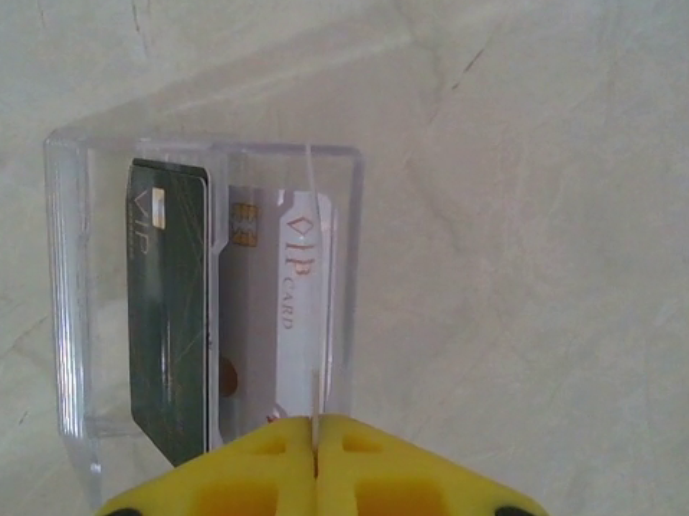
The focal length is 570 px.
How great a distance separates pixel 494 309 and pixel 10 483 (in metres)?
0.186

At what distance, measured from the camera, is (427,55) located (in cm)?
19.6

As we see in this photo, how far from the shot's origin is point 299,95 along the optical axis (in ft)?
0.613

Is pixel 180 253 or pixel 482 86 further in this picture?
pixel 482 86

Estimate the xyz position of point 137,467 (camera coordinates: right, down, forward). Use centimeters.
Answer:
(-7.4, 7.5, 20.0)

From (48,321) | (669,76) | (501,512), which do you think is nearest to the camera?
(501,512)

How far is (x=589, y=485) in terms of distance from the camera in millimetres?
259

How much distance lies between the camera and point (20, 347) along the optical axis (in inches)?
7.07

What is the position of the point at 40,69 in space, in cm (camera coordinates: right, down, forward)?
(-9.2, -5.7, 16.3)

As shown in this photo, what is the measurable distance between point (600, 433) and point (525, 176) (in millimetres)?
121

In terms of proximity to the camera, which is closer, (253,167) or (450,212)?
(253,167)

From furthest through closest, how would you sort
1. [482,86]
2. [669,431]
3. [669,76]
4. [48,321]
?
[669,431], [669,76], [482,86], [48,321]

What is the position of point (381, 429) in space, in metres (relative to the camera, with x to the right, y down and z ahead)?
(0.014, 0.066, 0.224)

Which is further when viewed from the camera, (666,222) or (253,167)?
(666,222)

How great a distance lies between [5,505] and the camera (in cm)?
18.9

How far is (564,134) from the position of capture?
21.7cm

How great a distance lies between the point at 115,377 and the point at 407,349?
0.106 metres

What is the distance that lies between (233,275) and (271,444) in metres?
0.079

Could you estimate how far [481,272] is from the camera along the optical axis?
220 millimetres

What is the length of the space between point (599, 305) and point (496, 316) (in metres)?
0.046

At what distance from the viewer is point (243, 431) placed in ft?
0.528

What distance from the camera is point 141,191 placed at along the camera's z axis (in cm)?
16.2

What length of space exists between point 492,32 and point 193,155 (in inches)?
4.48
